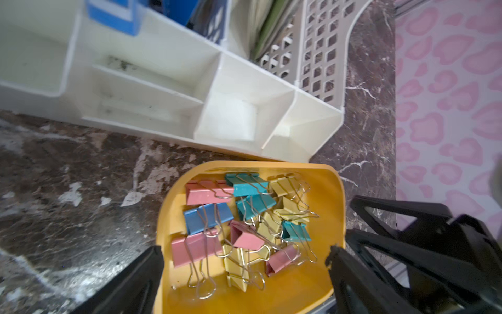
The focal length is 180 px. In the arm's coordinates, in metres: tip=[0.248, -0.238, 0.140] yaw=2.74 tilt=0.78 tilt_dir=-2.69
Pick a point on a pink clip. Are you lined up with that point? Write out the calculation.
Pink clip: at (204, 191)
Spot straight below the gripper: (187, 214)
Offset right in the picture ≈ 0.013 m
Offset up in the picture ≈ 0.024 m
Picture right, in the arm's axes = (cos(yaw), sin(yaw)) = (cos(2.74), sin(2.74)) = (-0.920, 0.391)
Picture up, in the arm's axes = (-sin(yaw), cos(yaw)) = (-0.391, -0.920)
Move = offset right × picture right + offset up × picture up = 0.013 × (-0.920, 0.391) + 0.024 × (-0.391, -0.920) = (-0.021, -0.017) m
Goal = tip + move = (0.248, -0.238) + (-0.021, -0.017) = (0.227, -0.255) m
Length of the move = √((-0.021)² + (-0.017)²) = 0.027 m
Lined up (within 0.02 m)? 0.027 ≥ 0.02, so no
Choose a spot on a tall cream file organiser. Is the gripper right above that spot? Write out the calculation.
Tall cream file organiser: at (79, 84)
Spot straight below the gripper: (187, 214)
Offset right in the picture ≈ -0.082 m
Offset up in the picture ≈ 0.091 m
Picture right, in the arm's axes = (cos(yaw), sin(yaw)) = (cos(2.74), sin(2.74)) = (-0.920, 0.391)
Picture up, in the arm's axes = (-sin(yaw), cos(yaw)) = (-0.391, -0.920)
Move = offset right × picture right + offset up × picture up = -0.082 × (-0.920, 0.391) + 0.091 × (-0.391, -0.920) = (0.040, -0.116) m
Goal = tip + move = (0.248, -0.238) + (0.040, -0.116) = (0.288, -0.354) m
Length of the move = √(0.040² + (-0.116)²) = 0.123 m
Lined up (within 0.02 m)? 0.123 ≥ 0.02, so no
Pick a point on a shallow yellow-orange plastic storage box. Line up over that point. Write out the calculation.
Shallow yellow-orange plastic storage box: at (298, 288)
Spot straight below the gripper: (187, 214)
Offset right in the picture ≈ 0.141 m
Offset up in the picture ≈ -0.103 m
Picture right, in the arm's axes = (cos(yaw), sin(yaw)) = (cos(2.74), sin(2.74)) = (-0.920, 0.391)
Picture up, in the arm's axes = (-sin(yaw), cos(yaw)) = (-0.391, -0.920)
Move = offset right × picture right + offset up × picture up = 0.141 × (-0.920, 0.391) + (-0.103) × (-0.391, -0.920) = (-0.089, 0.150) m
Goal = tip + move = (0.248, -0.238) + (-0.089, 0.150) = (0.159, -0.088) m
Length of the move = √((-0.089)² + 0.150²) = 0.174 m
Lined up before moving (within 0.02 m)? 0.174 ≥ 0.02, so no
